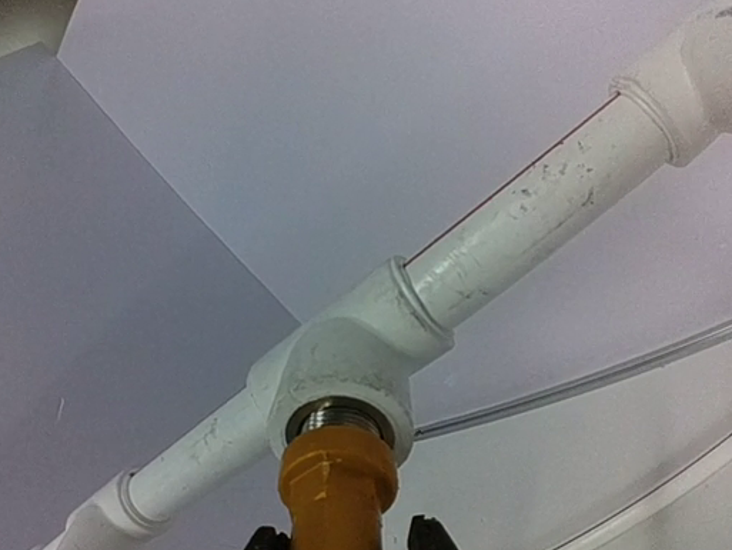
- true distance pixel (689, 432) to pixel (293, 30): 63.1 centimeters
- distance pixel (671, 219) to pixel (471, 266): 47.6 centimeters
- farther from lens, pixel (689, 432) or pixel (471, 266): pixel (689, 432)
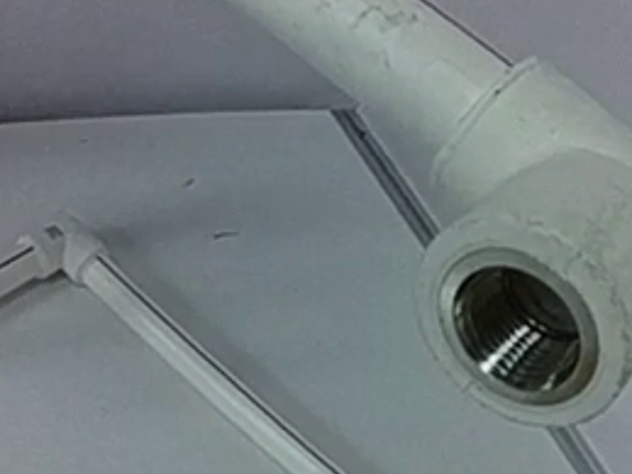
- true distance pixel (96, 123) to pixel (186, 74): 10.3 centimeters
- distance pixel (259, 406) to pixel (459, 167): 42.3 centimeters
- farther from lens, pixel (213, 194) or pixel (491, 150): pixel (213, 194)
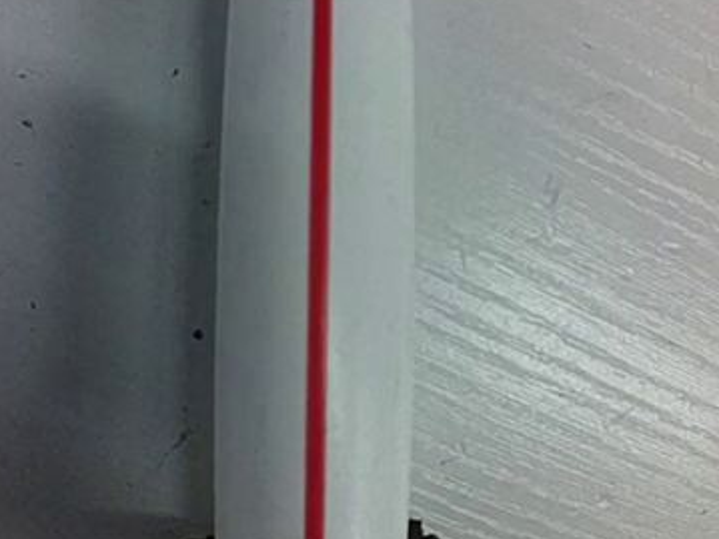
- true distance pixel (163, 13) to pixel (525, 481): 9.2 centimeters
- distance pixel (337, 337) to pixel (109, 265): 4.0 centimeters
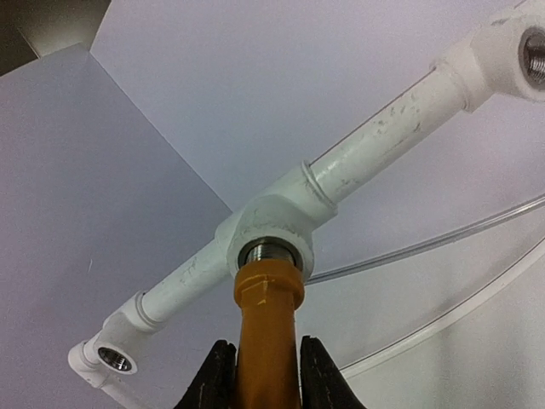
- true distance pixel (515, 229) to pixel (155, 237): 74.0 centimeters
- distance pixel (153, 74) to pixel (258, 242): 67.3 centimeters
